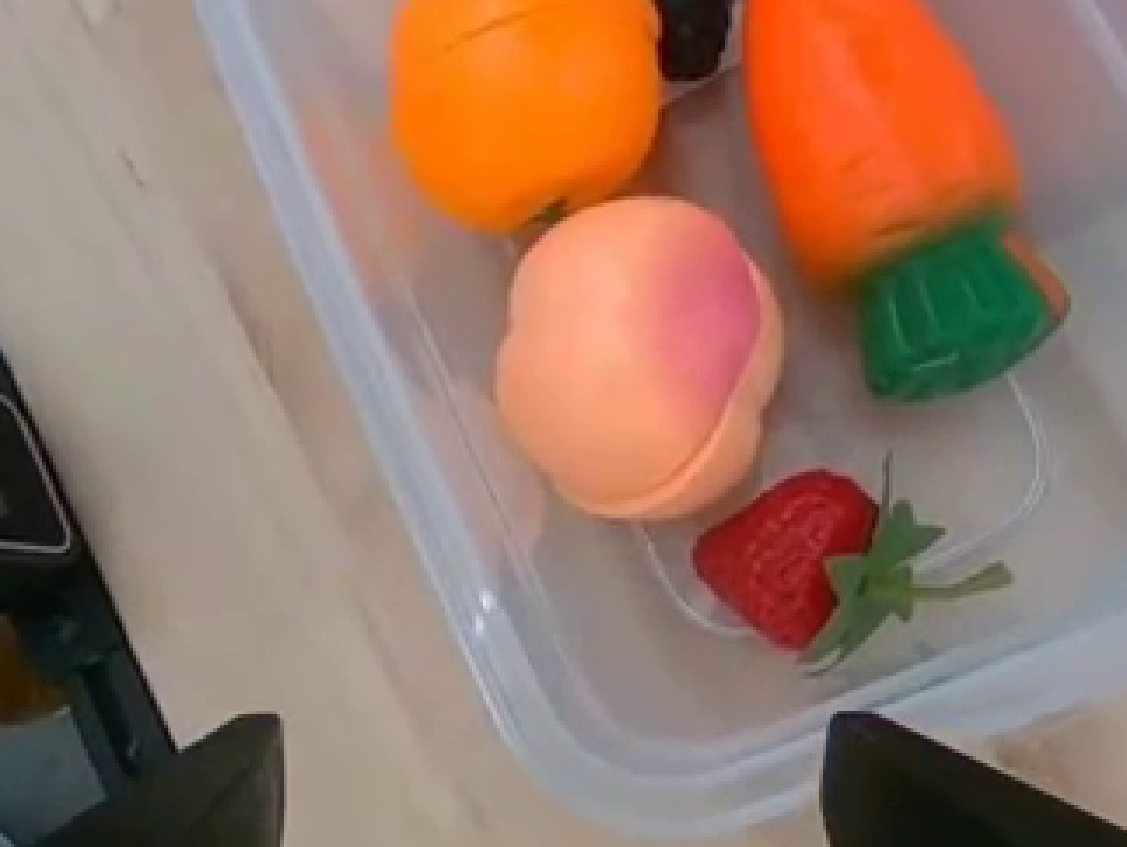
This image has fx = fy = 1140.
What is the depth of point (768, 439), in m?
0.226
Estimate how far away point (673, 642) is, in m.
0.228
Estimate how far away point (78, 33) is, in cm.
28.1
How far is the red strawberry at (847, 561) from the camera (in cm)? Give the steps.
True size: about 3.1 cm
Endpoints: (807, 474), (877, 627)
Size in the image = sqrt((877 - 807)^2 + (627 - 474)^2) = 168 px
Depth = focal length * true size / size in the image = 1140 * 3.1 / 168 = 21.0 cm
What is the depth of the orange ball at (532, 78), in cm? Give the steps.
True size: about 4.9 cm
Endpoints: (390, 78), (659, 78)
Size in the image = 659 - 390 = 269 px
Depth = focal length * true size / size in the image = 1140 * 4.9 / 269 = 20.8 cm
